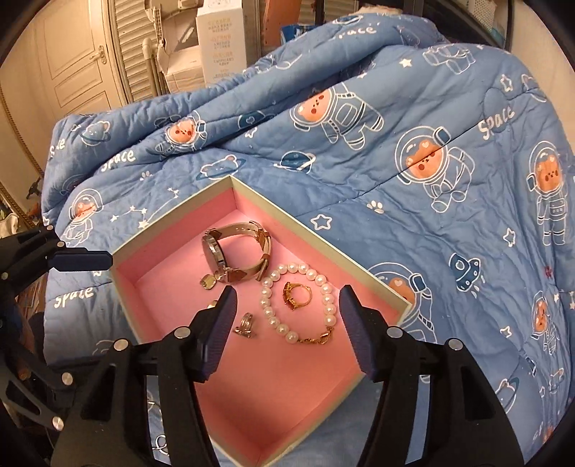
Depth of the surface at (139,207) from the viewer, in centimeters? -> 23.8 centimeters.
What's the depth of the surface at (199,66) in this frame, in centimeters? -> 79.4 centimeters.
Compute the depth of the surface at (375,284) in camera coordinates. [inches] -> 5.6 inches.
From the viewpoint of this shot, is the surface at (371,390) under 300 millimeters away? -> Yes.
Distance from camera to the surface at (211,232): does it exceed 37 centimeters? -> No.
